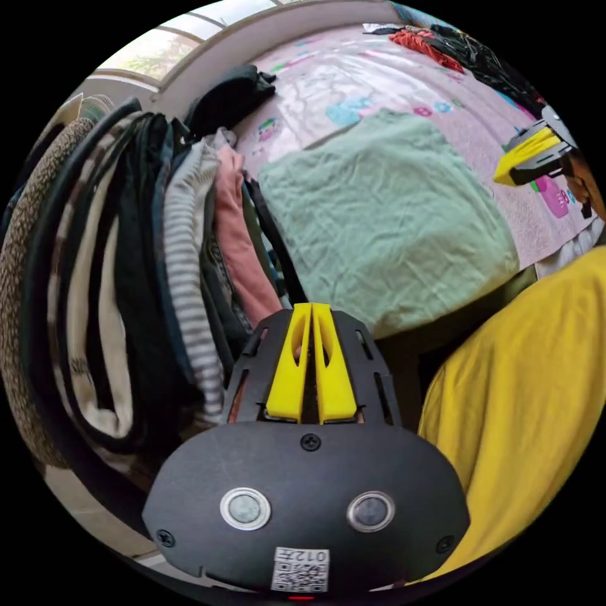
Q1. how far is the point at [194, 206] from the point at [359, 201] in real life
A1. 0.196 meters.

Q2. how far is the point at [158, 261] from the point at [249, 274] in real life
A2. 0.111 meters.

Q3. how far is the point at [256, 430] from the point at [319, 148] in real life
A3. 0.372 meters.

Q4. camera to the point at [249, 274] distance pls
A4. 0.203 meters.

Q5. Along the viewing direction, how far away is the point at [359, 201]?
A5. 0.205 meters.

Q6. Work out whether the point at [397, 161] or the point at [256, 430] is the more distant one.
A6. The point at [397, 161].

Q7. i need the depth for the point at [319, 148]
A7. 0.235 meters.

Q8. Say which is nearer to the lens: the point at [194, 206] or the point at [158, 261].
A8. The point at [158, 261].

